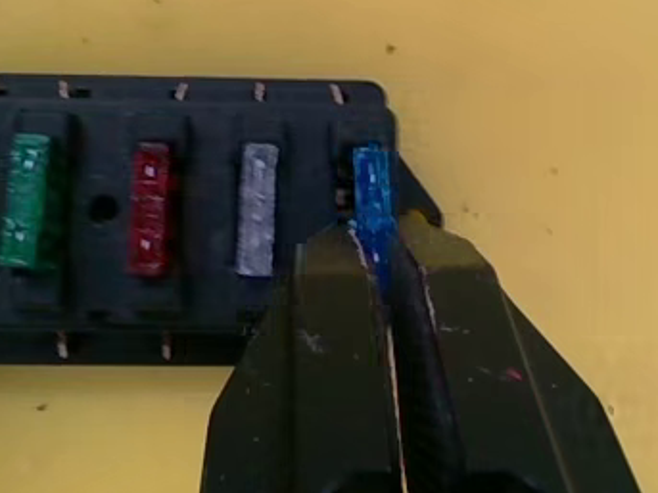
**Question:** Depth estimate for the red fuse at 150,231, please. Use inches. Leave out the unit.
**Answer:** 4.5

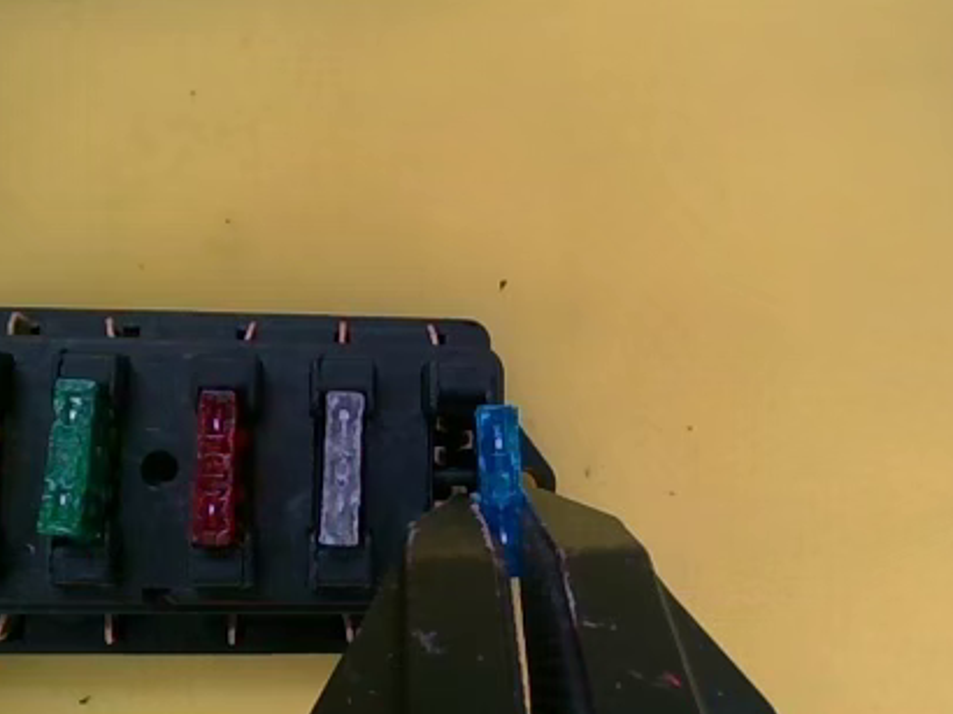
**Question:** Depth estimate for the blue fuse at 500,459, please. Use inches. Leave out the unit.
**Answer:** 4.4

